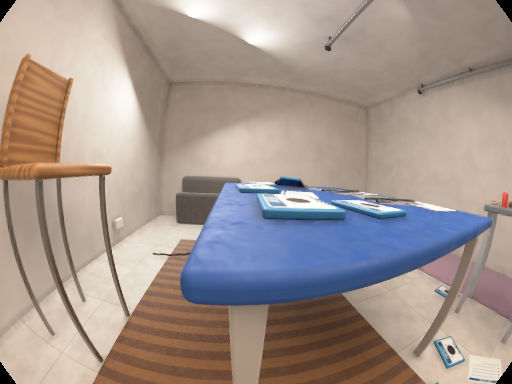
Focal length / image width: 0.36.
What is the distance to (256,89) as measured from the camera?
9.766 ft

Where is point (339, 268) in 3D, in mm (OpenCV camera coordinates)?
(82, 75, 158)

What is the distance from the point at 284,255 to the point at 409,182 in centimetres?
330.2

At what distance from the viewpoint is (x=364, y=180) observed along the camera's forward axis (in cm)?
345.8

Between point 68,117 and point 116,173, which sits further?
point 116,173

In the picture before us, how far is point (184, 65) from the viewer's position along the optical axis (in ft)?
7.32

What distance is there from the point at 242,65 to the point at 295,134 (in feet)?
4.95

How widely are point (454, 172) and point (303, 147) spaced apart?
8.475ft

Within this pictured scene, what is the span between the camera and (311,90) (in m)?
3.03

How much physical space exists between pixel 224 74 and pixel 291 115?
1387 millimetres

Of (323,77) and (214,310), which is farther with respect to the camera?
(323,77)

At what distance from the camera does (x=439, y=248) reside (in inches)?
7.22

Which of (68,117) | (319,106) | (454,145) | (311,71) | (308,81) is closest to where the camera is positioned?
(68,117)

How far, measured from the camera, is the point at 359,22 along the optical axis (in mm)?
1093

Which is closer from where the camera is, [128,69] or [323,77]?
[128,69]

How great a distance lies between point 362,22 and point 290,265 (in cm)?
226.1

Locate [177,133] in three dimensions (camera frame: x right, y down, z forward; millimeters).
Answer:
(-1353, -1008, 2886)

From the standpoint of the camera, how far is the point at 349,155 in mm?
3348

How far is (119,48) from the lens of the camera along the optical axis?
110.3cm

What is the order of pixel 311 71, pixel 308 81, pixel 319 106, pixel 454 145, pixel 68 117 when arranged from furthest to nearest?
pixel 319 106 → pixel 308 81 → pixel 311 71 → pixel 454 145 → pixel 68 117

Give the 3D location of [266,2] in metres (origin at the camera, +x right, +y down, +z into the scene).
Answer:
(0.098, -1.763, 1.071)

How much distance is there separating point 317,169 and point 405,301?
272.1cm

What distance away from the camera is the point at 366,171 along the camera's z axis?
11.300 feet
